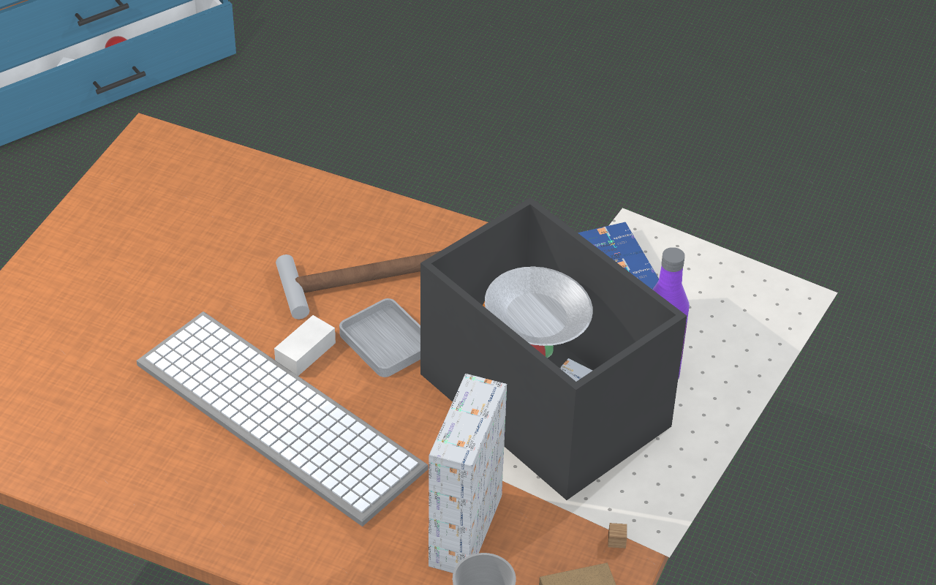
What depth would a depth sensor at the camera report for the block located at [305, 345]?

2.76 metres

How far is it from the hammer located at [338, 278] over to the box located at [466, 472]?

0.58 metres

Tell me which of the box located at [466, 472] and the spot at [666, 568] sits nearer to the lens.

the box located at [466, 472]

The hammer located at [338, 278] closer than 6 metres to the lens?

yes

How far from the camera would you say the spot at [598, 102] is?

4.21 metres

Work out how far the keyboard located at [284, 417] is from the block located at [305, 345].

0.13 metres

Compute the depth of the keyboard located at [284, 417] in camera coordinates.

2.68 metres

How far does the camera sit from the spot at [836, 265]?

3.87 metres

